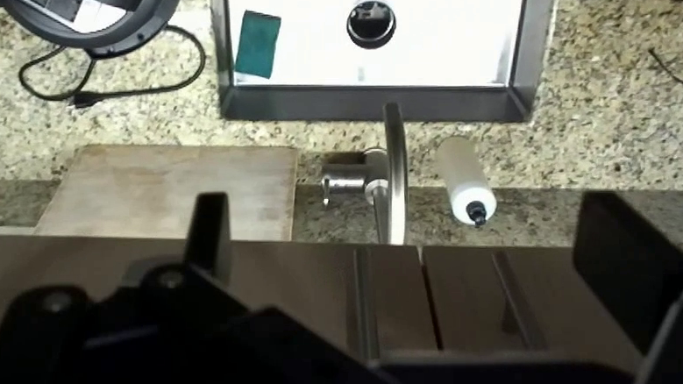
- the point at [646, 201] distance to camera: 1.122 meters
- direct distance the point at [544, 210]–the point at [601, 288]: 0.969 meters
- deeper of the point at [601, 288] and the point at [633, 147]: the point at [633, 147]
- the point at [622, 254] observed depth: 0.146 meters
